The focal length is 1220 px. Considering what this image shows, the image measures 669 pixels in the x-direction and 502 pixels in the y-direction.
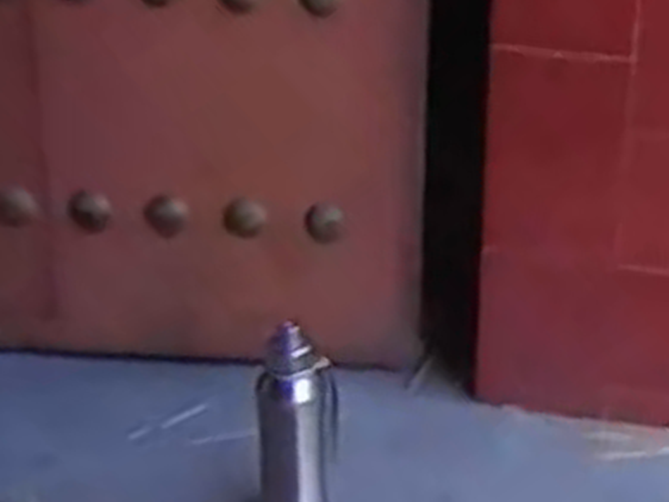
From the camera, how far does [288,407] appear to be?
155.6 cm

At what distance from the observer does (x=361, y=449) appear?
1742 mm

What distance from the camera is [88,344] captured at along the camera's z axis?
7.209ft

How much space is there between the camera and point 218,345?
2.19 meters

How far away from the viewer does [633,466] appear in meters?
1.73

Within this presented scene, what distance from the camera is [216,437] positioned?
6.182 ft

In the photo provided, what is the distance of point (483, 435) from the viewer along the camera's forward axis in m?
1.84

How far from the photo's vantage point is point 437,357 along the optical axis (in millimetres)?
2180

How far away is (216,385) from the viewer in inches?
78.06
